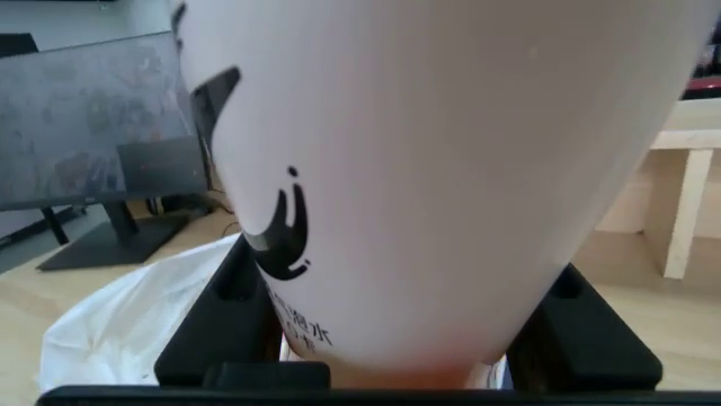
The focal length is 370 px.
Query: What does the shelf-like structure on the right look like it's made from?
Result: Light-coloured wood
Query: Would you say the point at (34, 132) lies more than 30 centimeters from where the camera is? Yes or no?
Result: yes
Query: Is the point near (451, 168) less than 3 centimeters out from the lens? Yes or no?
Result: no
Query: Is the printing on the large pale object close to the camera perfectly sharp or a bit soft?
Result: A bit soft
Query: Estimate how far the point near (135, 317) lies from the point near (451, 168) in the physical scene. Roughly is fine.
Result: 52 centimeters
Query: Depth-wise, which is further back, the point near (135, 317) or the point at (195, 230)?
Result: That would be the point at (195, 230).
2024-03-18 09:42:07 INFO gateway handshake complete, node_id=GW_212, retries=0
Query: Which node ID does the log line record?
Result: The log line records the node ID GW_212.
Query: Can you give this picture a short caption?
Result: Pale printed object between black gripper fingers
